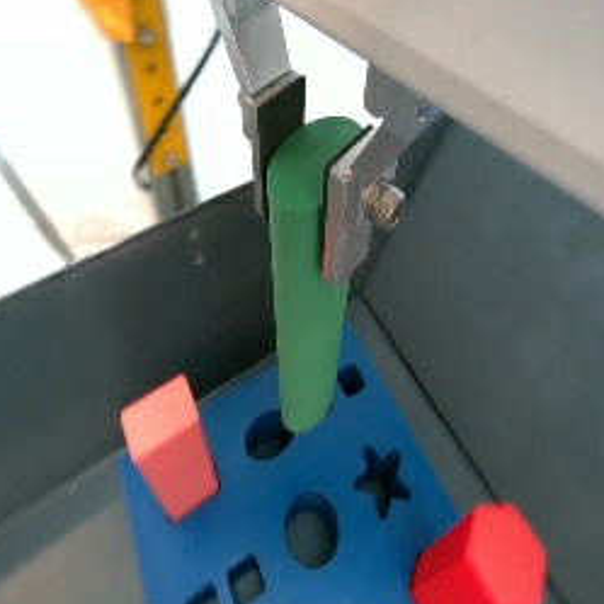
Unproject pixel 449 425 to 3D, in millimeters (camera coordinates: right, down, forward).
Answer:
(150, 94, 386)

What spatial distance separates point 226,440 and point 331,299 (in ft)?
0.644

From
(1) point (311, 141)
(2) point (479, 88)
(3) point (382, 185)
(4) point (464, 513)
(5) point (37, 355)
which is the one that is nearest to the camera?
(2) point (479, 88)

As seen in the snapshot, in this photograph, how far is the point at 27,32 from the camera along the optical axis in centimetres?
27.9

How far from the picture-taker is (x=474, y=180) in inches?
15.23

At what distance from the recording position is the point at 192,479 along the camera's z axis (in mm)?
261

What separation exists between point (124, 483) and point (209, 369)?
11.2 centimetres

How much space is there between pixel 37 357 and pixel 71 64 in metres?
0.182

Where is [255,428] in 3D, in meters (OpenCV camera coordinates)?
(-0.042, 0.085, 0.339)

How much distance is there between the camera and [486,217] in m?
0.378

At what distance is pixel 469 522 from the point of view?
21.1 cm

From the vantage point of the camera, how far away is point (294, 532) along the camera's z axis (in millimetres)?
331

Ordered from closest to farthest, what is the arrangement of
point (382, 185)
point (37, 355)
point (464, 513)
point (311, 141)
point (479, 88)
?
point (479, 88), point (382, 185), point (311, 141), point (37, 355), point (464, 513)

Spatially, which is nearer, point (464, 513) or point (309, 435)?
point (309, 435)

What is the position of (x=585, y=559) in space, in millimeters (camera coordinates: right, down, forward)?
(232, 158, 315)

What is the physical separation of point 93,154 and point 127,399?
17.4 cm

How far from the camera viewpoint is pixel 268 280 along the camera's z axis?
379 mm

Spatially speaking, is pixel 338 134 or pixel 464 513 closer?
pixel 338 134

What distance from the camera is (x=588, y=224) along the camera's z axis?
328 mm

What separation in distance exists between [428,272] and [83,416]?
13.85 inches

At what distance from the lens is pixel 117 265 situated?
292 mm

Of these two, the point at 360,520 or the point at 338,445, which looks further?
the point at 338,445

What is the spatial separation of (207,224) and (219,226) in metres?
0.011
